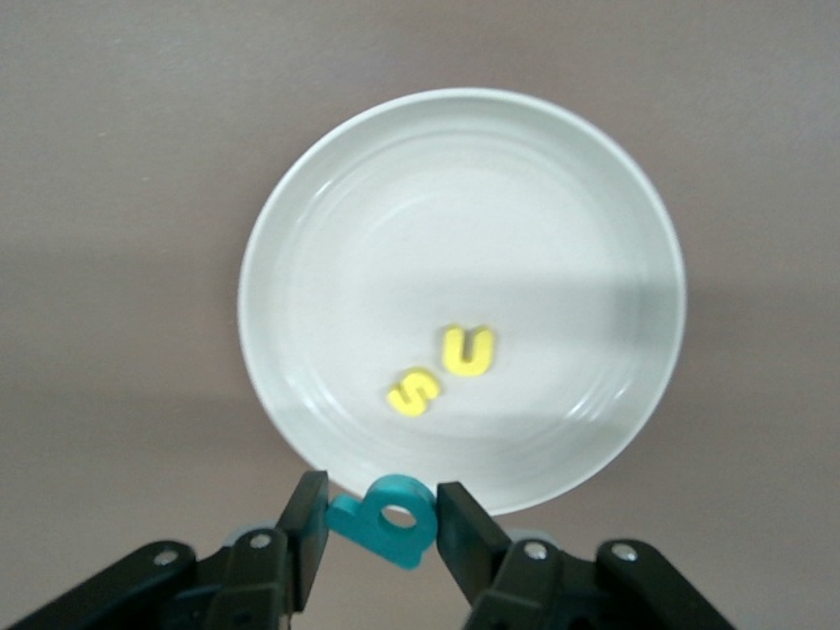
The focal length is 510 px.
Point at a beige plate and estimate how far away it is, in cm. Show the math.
Location: (460, 197)
Endpoints: (241, 265), (683, 329)
Size in the image = sqrt((683 - 241)**2 + (329 - 265)**2) = 447 px
Physical size ~ 19.7 cm
Depth = focal length * physical size / size in the image = 510 * 19.7 / 447 = 22.5 cm
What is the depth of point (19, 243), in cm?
24.5
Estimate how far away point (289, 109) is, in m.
0.23
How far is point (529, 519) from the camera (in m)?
0.28
